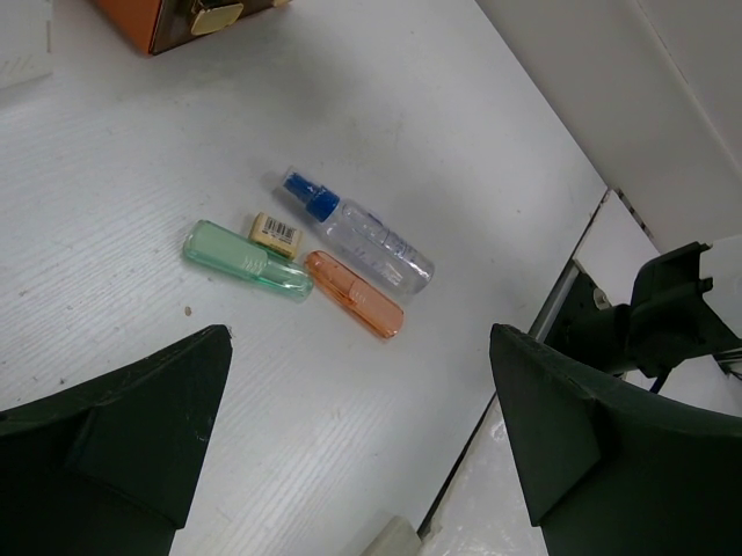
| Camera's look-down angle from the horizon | 51 deg |
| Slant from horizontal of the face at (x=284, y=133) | 0 deg |
